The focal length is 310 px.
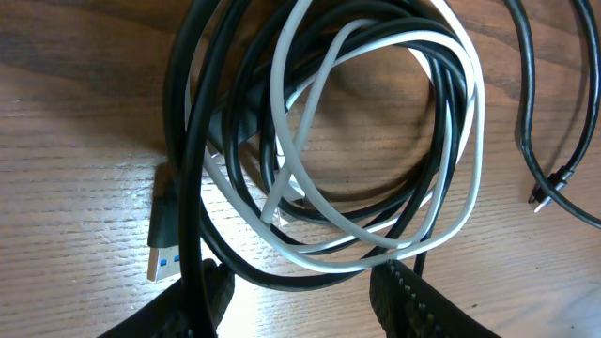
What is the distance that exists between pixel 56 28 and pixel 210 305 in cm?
8.8

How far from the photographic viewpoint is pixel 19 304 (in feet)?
0.375

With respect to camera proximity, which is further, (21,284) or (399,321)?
(21,284)

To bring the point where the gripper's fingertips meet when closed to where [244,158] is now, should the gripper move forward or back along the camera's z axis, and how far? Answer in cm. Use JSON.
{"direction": "forward", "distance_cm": 2.2}

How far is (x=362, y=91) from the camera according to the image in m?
0.122

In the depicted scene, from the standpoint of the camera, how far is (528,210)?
0.202 meters

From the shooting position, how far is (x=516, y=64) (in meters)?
0.143

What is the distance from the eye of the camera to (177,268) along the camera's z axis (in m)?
0.114

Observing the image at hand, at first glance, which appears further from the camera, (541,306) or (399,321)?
(541,306)

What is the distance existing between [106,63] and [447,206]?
17.0cm

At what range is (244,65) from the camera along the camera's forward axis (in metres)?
0.092

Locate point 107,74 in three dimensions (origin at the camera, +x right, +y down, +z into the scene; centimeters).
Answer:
(-5.9, -2.9, 9.2)

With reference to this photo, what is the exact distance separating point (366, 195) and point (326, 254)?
3.7 centimetres

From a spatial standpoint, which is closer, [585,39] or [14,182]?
[14,182]

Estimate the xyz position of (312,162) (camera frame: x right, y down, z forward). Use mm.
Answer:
(4, -3, 129)

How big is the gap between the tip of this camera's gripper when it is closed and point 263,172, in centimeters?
3.9

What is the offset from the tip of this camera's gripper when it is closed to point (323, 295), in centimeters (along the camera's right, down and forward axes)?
(1.3, 3.6, 7.5)

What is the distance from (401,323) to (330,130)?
74 millimetres

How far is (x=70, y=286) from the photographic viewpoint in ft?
0.387

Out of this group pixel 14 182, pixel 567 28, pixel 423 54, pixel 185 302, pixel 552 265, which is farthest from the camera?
pixel 552 265

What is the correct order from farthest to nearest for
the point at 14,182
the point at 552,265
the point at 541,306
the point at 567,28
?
the point at 541,306, the point at 552,265, the point at 567,28, the point at 14,182

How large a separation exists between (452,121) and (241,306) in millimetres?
132

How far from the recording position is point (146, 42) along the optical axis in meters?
0.091

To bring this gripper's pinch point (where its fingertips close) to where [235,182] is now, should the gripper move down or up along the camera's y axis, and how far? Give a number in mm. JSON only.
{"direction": "up", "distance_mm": 29}

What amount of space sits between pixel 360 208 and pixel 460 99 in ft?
0.210

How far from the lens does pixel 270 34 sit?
0.304 feet

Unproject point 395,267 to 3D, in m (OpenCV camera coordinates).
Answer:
(0.027, 0.028, 0.087)
